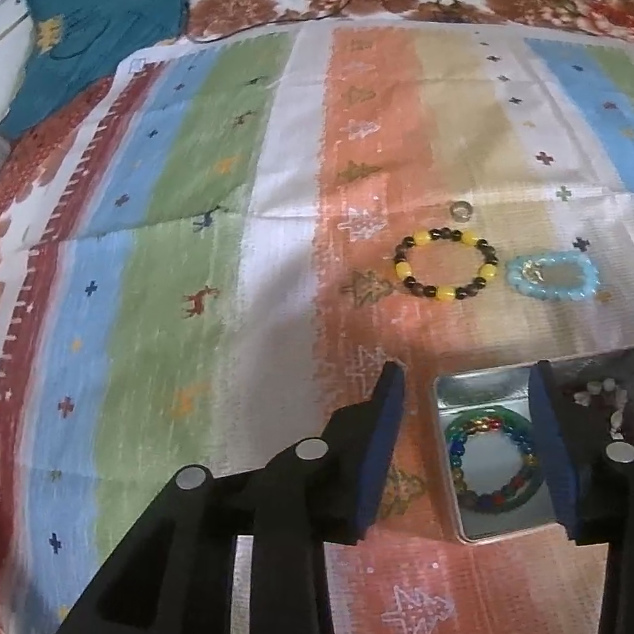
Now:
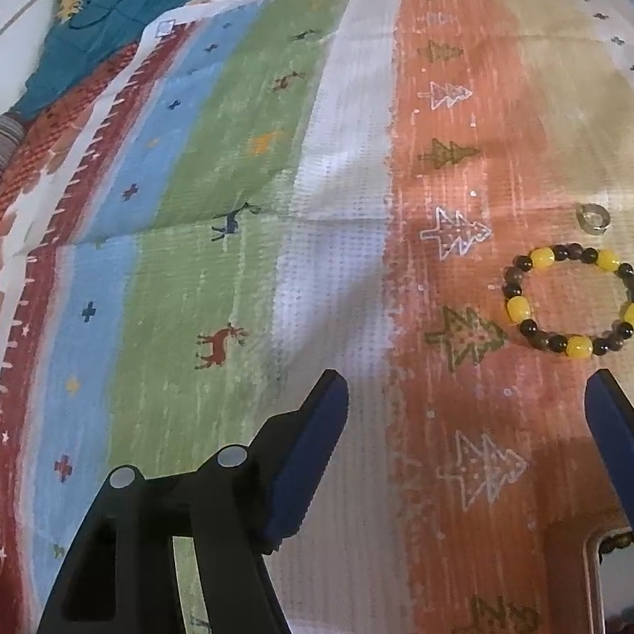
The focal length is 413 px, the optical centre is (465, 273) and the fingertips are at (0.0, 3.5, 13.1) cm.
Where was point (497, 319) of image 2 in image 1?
[389, 278]
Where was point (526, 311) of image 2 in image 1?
[408, 271]
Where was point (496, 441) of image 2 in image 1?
[386, 352]
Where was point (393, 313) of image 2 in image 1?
[318, 274]
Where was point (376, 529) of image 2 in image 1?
[304, 410]
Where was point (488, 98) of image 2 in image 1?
[391, 130]
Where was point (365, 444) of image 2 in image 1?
[298, 354]
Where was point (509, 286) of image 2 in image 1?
[397, 256]
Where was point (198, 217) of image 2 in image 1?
[180, 216]
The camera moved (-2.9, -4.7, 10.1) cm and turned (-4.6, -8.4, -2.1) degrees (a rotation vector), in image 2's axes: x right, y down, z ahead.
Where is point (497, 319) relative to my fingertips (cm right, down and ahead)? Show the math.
In image 1: (389, 278)
Lens distortion: small
With the camera's turn undone = (389, 278) rotated by (4.6, 8.4, 2.1) degrees = (451, 243)
Shift in y = 243 - 319 = -76 px
Pixels from centre = 243 - 273 = -30 px
Depth = (focal length * move down - pixels from centre * move ahead) / shift = (413 * (-4.7) - (-30) * 10.1) / (-76) = (-1941.1 - (-303)) / (-76) = -1638.1 / (-76) = 21.6 cm
Right of the camera = (x - centre x) * depth / focal length = (497 - 465) * 21.6 / 413 = 1.7 cm
Down from the camera = (y - centre y) * depth / focal length = (319 - 273) * 21.6 / 413 = 2.4 cm
Offset = (right, down, depth) - fingertips = (1.7, 2.4, 21.6) - (0.0, 3.5, 13.1) = (1.7, -1.1, 8.5) cm
Would closing now pinch that exact spot? no
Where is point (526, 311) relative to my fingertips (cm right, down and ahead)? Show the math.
In image 1: (408, 271)
Lens distortion: small
With the camera's turn undone = (408, 271) rotated by (4.6, 8.4, 2.1) degrees = (470, 237)
Shift in y = 237 - 311 = -74 px
Pixels from centre = 237 - 273 = -36 px
Depth = (focal length * move down - pixels from centre * move ahead) / shift = (413 * (-4.7) - (-36) * 10.1) / (-74) = (-1941.1 - (-363.6)) / (-74) = -1577.5 / (-74) = 21.3 cm
Right of the camera = (x - centre x) * depth / focal length = (526 - 465) * 21.3 / 413 = 3.1 cm
Down from the camera = (y - centre y) * depth / focal length = (311 - 273) * 21.3 / 413 = 2.0 cm
Offset = (right, down, depth) - fingertips = (3.1, 2.0, 21.3) - (0.0, 3.5, 13.1) = (3.1, -1.5, 8.2) cm
Would closing now pinch that exact spot? no
